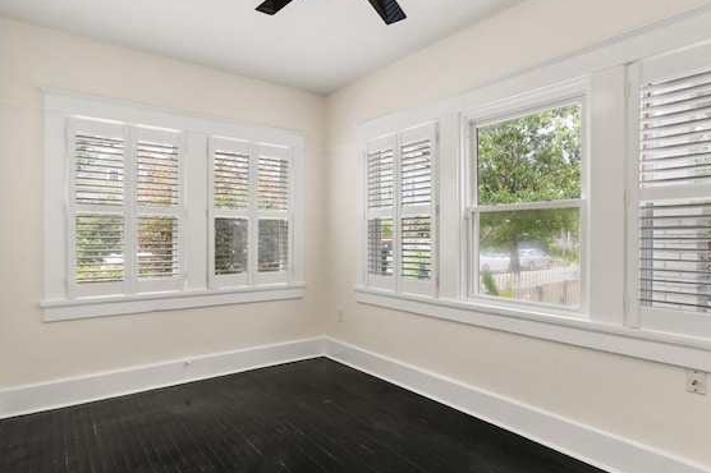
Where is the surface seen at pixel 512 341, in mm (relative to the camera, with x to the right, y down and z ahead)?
(1059, 717, 2899)

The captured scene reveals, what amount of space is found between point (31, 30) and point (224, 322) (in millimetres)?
2762

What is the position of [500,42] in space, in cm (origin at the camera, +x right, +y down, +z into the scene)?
(100, -135, 296)

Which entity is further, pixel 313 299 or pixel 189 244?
pixel 313 299

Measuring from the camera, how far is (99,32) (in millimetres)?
3108

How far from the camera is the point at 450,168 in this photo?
10.8 feet

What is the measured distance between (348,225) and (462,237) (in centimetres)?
140

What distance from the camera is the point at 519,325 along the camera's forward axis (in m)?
2.84

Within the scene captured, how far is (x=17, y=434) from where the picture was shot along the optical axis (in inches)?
104

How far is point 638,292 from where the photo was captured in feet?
7.63

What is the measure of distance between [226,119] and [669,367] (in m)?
3.73

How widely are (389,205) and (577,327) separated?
184cm

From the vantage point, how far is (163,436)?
2666 millimetres

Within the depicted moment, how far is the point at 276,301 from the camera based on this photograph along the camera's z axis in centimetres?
427

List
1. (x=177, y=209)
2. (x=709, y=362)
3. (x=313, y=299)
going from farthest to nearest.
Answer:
(x=313, y=299), (x=177, y=209), (x=709, y=362)

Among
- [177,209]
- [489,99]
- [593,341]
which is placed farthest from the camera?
[177,209]

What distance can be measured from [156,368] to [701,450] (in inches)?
144

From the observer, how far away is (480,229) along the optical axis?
3.23 metres

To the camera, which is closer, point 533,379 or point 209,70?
point 533,379

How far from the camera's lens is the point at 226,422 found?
9.50 feet

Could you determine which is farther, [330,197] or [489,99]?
[330,197]

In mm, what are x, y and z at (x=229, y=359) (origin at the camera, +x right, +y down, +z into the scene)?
(-1199, 1170, 3914)

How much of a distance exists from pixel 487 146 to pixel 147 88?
283 cm
